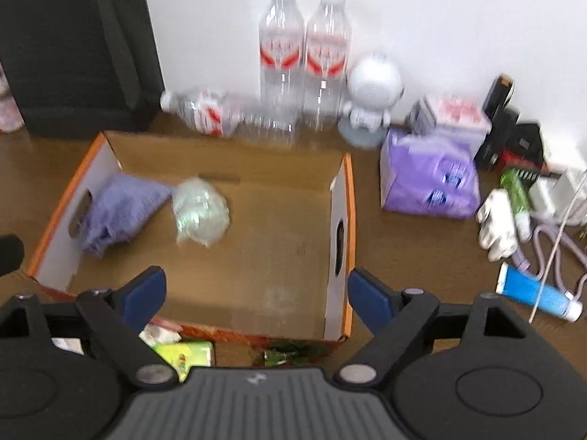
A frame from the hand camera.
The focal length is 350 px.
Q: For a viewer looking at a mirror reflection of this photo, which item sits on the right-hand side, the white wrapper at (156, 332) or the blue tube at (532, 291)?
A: the white wrapper
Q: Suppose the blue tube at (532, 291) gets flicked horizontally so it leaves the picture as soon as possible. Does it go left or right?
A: right
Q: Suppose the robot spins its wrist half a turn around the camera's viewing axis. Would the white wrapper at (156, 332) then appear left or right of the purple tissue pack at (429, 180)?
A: right
